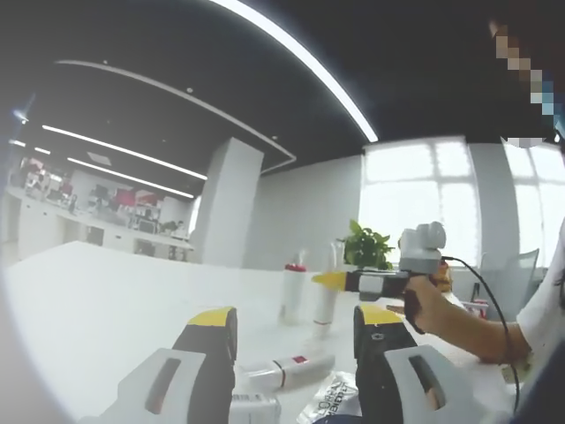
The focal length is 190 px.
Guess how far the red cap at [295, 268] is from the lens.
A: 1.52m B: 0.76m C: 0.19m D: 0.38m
D: 0.38m
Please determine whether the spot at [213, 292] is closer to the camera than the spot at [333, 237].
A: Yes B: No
A: Yes
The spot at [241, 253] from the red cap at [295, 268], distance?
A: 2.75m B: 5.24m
A: 2.75m
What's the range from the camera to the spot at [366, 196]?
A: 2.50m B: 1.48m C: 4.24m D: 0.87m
A: 2.50m
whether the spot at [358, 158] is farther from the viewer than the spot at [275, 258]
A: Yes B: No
B: No
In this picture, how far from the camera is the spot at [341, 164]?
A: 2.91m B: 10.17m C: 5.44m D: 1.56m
A: 2.91m
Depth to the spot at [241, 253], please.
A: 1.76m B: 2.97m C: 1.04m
B: 2.97m
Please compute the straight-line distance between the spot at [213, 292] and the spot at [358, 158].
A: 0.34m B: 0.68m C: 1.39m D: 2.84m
D: 2.84m
